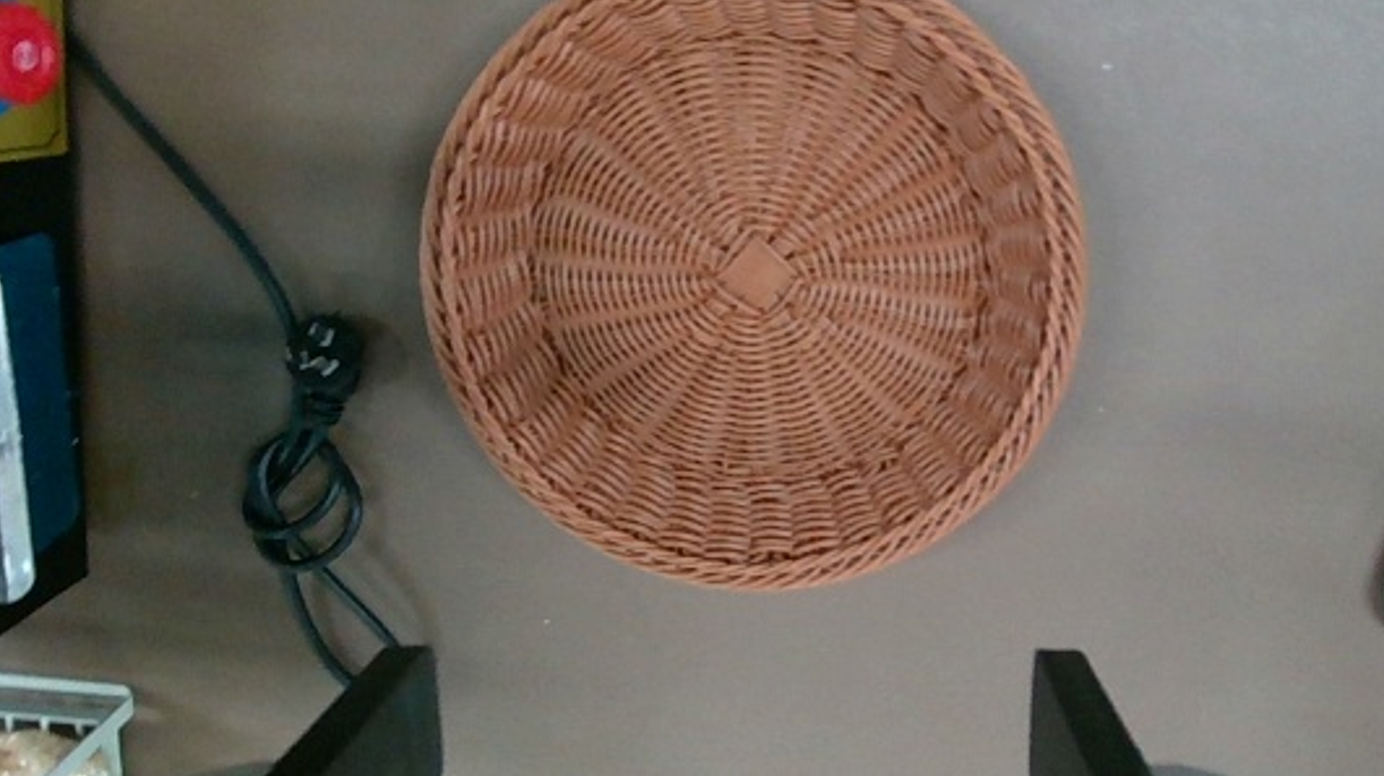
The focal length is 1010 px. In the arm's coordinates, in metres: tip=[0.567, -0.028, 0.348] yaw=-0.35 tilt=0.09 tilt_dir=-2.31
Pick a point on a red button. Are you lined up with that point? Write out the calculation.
Red button: at (19, 61)
Going straight down, the gripper lands at: (811, 280)
Error right in the image ≈ -0.315 m
Error up in the image ≈ 0.103 m
Image right, in the arm's axes = (cos(yaw), sin(yaw)) = (cos(-0.35), sin(-0.35)) = (0.939, -0.343)
Image up, in the arm's axes = (-sin(yaw), cos(yaw)) = (0.343, 0.939)
Move = error right · image right + error up · image up = -0.315 · (0.939, -0.343) + 0.103 · (0.343, 0.939) = (-0.260, 0.205) m
New position = tip + move = (0.567, -0.028) + (-0.260, 0.205) = (0.307, 0.177) m
Length of the move = √((-0.260)² + 0.205²) = 0.331 m
Lined up (within 0.02 m)? 0.331 ≥ 0.02, so no
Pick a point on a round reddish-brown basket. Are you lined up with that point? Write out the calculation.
Round reddish-brown basket: at (754, 217)
Going straight down, the gripper lands at: (811, 280)
Error right in the image ≈ -0.027 m
Error up in the image ≈ 0.031 m
Image right, in the arm's axes = (cos(yaw), sin(yaw)) = (cos(-0.35), sin(-0.35)) = (0.939, -0.343)
Image up, in the arm's axes = (-sin(yaw), cos(yaw)) = (0.343, 0.939)
Move = error right · image right + error up · image up = -0.027 · (0.939, -0.343) + 0.031 · (0.343, 0.939) = (-0.015, 0.038) m
New position = tip + move = (0.567, -0.028) + (-0.015, 0.038) = (0.552, 0.010) m
Length of the move = √((-0.015)² + 0.038²) = 0.041 m
Lined up (within 0.02 m)? 0.041 ≥ 0.02, so no
